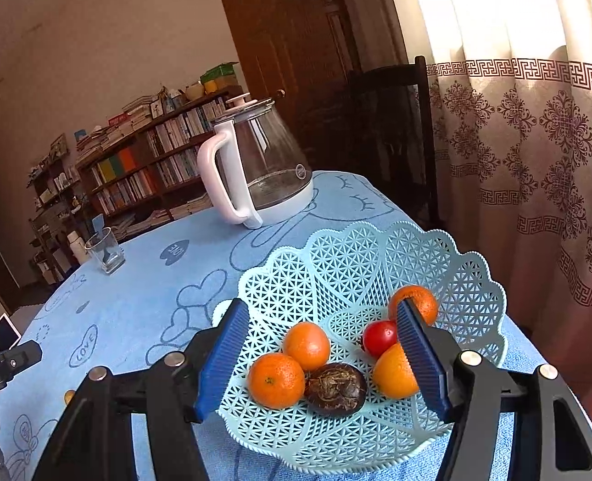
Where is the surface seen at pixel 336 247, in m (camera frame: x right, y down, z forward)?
(0.039, 0.007, 0.273)

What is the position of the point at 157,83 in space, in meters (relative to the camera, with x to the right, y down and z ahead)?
(-1.074, -1.163, 1.705)

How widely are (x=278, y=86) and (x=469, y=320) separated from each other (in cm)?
197.6

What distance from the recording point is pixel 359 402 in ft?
0.524

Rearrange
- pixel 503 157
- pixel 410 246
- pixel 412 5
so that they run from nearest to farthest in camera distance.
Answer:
pixel 410 246, pixel 503 157, pixel 412 5

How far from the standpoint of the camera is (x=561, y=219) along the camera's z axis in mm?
478

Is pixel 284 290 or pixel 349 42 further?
pixel 349 42

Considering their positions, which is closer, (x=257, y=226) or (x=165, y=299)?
(x=165, y=299)

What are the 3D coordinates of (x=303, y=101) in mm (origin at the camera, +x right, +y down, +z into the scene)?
(36, -975, 1812)

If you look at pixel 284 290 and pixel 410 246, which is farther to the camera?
pixel 284 290

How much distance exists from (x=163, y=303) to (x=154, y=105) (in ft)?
6.255

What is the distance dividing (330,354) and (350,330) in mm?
29

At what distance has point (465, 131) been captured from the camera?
2.750ft

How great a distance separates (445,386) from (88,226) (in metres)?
2.757

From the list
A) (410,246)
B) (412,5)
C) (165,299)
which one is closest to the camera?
(410,246)

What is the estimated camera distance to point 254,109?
38.7 cm

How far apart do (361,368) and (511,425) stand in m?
0.120

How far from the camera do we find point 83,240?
169.4 centimetres

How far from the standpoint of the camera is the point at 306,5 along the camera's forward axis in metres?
1.448

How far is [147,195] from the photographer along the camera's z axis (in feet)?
6.776

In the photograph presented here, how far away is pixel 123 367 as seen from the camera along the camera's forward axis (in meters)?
0.265

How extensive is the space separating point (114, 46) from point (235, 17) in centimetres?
109.4

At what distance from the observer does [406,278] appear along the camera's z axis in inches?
9.33
